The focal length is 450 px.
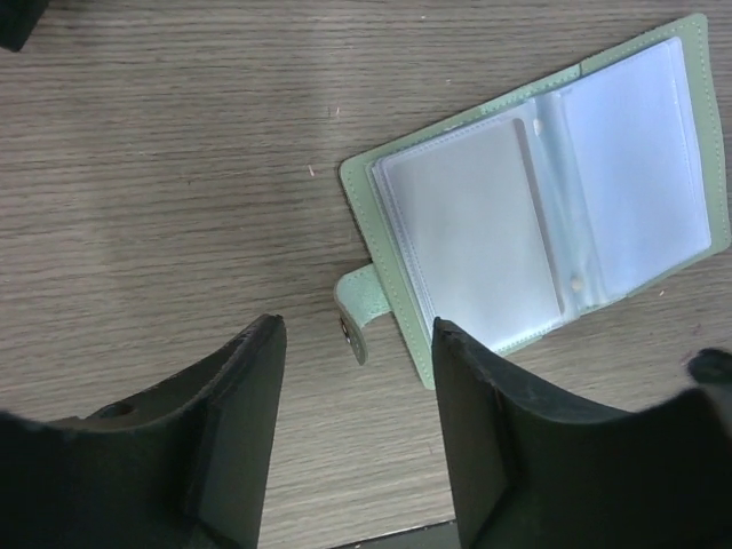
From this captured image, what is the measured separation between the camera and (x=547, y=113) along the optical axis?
176 mm

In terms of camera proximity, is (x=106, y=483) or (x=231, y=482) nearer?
(x=106, y=483)

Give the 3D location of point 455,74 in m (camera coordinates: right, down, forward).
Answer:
(0.033, -0.075, 0.166)

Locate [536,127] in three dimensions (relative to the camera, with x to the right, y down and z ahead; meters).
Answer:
(0.067, -0.059, 0.176)

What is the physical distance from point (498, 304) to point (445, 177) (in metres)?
0.058

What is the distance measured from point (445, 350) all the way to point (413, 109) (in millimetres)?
93

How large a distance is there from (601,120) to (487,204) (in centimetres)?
5.8

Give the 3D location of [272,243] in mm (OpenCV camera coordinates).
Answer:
(-35, -13, 168)

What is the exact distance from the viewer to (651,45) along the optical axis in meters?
0.180

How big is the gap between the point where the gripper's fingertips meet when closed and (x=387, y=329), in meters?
0.040

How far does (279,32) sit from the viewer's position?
0.491 feet

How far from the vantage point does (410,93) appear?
16.4 cm

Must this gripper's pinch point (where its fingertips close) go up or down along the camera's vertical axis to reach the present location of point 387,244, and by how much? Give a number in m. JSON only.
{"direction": "up", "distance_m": 0.031}

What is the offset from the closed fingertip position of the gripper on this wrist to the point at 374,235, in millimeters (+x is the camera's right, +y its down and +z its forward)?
(6, -35, 26)

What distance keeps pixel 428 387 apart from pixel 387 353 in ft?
0.084

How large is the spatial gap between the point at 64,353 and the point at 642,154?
9.54 inches

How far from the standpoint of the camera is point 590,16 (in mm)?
172

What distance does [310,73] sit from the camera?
0.509ft

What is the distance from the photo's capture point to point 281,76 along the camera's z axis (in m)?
0.153

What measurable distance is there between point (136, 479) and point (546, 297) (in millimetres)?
176

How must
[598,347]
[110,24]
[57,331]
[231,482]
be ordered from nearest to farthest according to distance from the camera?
[231,482] < [110,24] < [57,331] < [598,347]

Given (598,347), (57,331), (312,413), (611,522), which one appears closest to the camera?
(611,522)

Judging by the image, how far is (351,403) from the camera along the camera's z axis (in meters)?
0.193

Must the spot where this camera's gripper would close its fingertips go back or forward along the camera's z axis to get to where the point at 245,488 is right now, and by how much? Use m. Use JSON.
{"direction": "back", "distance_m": 0.048}

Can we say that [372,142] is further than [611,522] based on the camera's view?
Yes

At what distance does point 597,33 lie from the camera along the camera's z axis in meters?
0.174

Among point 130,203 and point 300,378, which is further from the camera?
point 300,378
